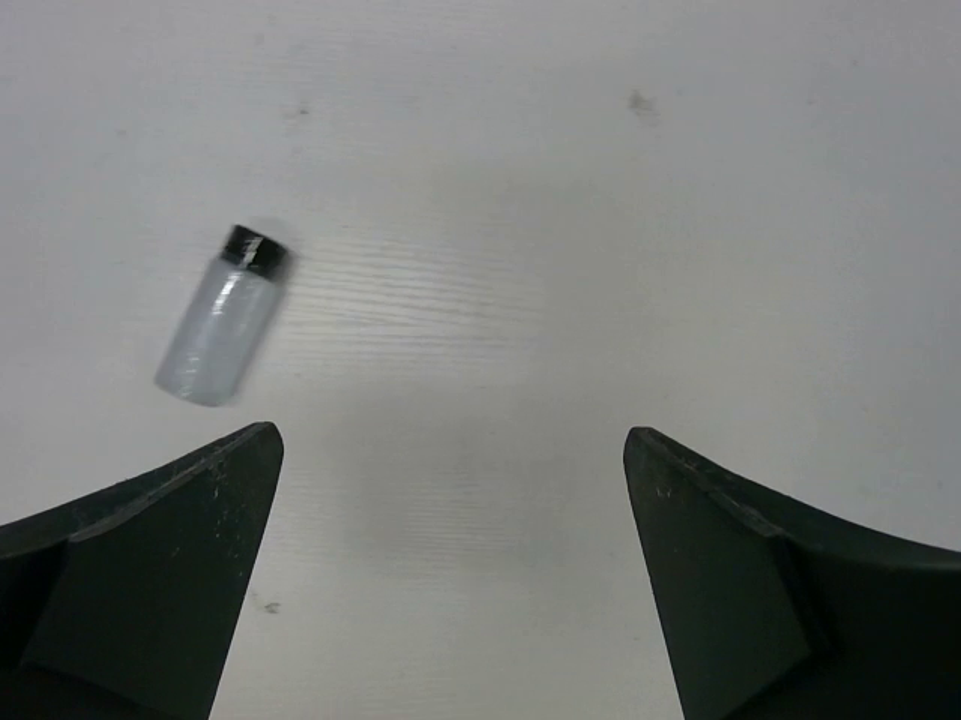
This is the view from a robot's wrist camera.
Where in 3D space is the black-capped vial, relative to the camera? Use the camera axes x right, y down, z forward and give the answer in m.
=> (-0.128, -0.028, 0.304)
